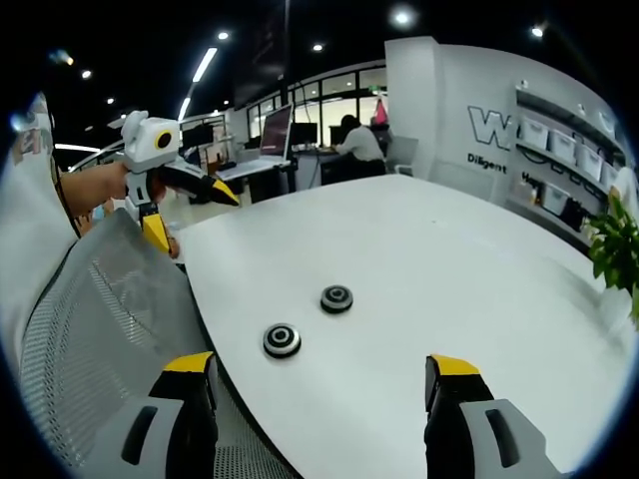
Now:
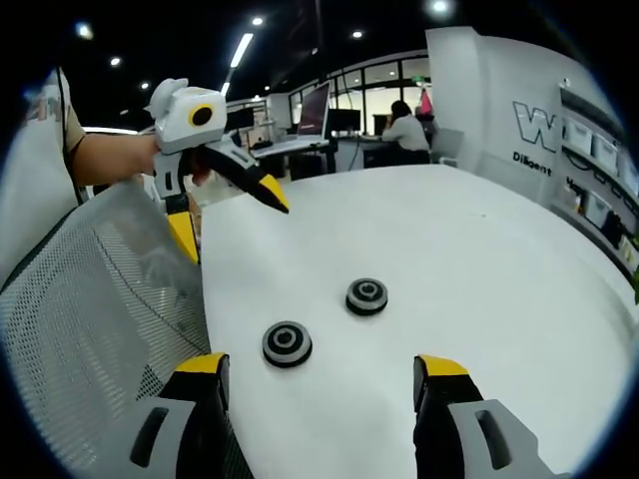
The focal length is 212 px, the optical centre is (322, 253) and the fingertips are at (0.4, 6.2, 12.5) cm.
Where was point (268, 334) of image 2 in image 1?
[267, 333]
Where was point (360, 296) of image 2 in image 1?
[332, 299]
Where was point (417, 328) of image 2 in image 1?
[388, 325]
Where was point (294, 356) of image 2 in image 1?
[288, 348]
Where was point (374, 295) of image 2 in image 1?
[342, 298]
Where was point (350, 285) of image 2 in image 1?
[323, 291]
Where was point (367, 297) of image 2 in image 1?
[337, 299]
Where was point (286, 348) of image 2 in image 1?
[281, 343]
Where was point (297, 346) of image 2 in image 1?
[290, 341]
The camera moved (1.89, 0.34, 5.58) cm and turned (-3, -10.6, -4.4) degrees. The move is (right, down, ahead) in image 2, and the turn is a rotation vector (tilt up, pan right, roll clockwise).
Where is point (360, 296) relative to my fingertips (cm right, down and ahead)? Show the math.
Same point in image 1: (332, 299)
Lens distortion: small
Without the rotation = (332, 299) rotated by (3, 10.6, 4.4) degrees = (369, 291)
Parallax in x = 369 − 360 = 9 px, too small to triangulate
Depth ≈ 20.5 cm
Right of the camera ≈ 3.9 cm
Down from the camera ≈ 4.4 cm
From the fingertips = (right, down, depth) − fingertips = (3.9, 4.4, 20.5) − (0.4, 6.2, 12.5) = (3.5, -1.8, 8.0) cm
Would the fingertips close on that exact spot? no
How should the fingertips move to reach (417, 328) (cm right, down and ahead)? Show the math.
Same point in image 1: (388, 325)
Lens distortion: too large to triangulate
Depth ≈ 18.6 cm
Right of the camera ≈ 9.5 cm
Down from the camera ≈ 7.6 cm
From the fingertips = (right, down, depth) − fingertips = (9.5, 7.6, 18.6) − (0.4, 6.2, 12.5) = (9.1, 1.4, 6.1) cm
Would the fingertips close on that exact spot? no
